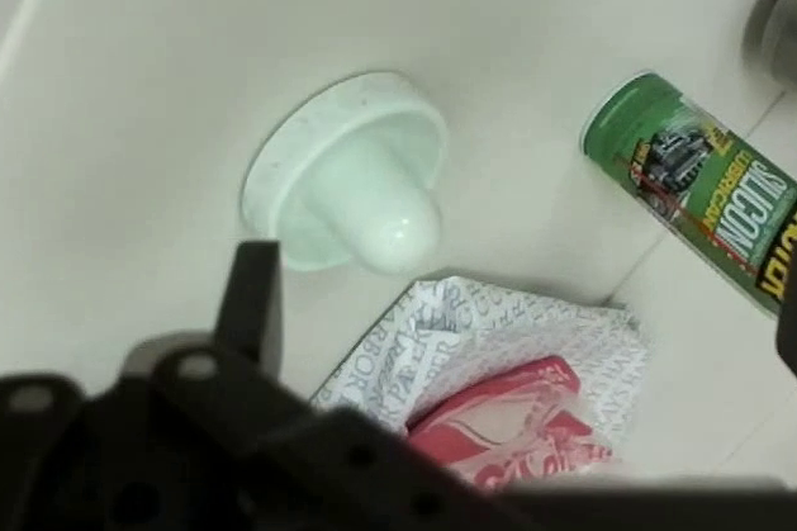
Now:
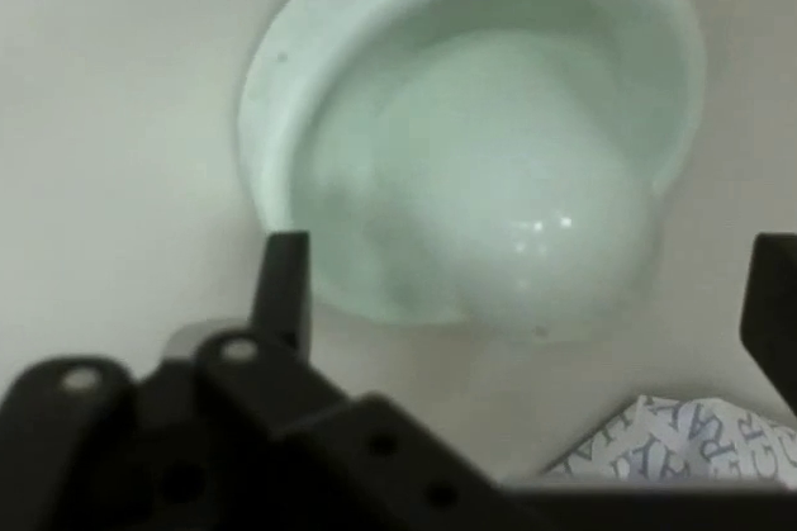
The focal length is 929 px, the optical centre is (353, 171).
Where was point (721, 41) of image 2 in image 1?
[449, 110]
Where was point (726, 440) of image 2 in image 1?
[462, 297]
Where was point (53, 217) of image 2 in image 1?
[158, 247]
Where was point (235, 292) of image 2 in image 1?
[229, 267]
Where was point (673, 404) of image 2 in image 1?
[433, 283]
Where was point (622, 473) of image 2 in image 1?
[412, 325]
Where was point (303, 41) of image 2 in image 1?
[286, 157]
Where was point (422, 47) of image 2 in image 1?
[337, 153]
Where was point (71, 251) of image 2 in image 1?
[161, 262]
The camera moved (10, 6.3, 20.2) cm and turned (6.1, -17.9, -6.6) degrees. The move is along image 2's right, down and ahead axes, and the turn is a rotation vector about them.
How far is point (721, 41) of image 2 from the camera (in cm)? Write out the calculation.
Match in image 1: (449, 110)
Lens distortion: small
With the camera's turn undone = (449, 110) rotated by (-6.1, 17.9, 6.6) degrees = (763, 239)
Disparity in y = 239 - 41 = 198 px
Pixels from centre = 239 - 171 = 68 px
Depth = (focal length * move down - pixels from centre * move ahead) / disparity = (929 * 6.3 - 68 * 20.2) / 198 = (5852.7 - 1373.6) / 198 = 4479.1 / 198 = 22.6 cm
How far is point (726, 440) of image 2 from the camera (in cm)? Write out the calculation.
Match in image 1: (462, 297)
Lens distortion: small
With the camera's turn undone = (462, 297) rotated by (-6.1, 17.9, 6.6) degrees = (760, 448)
Disparity in x = 760 - 726 = 34 px
Pixels from centre = 760 - 353 = 407 px
Depth = (focal length * move right - pixels from centre * move ahead) / disparity = (929 * 10 - 407 * 20.2) / 34 = (9290 - 8221.4) / 34 = 1068.6 / 34 = 31.4 cm
